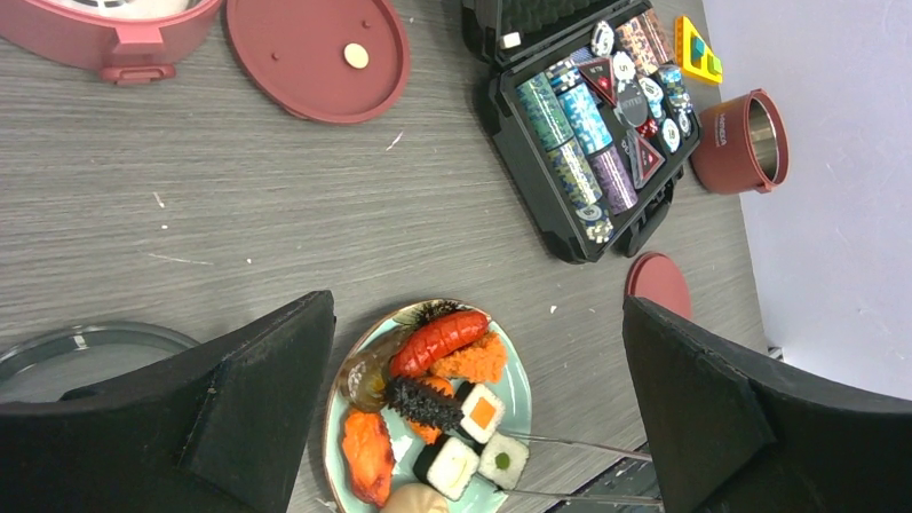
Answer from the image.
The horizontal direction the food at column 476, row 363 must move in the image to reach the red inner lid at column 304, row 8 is left.
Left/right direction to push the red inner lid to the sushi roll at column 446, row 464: right.
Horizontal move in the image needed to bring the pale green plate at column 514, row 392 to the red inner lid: left.
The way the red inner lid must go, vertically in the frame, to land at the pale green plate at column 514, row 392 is down.
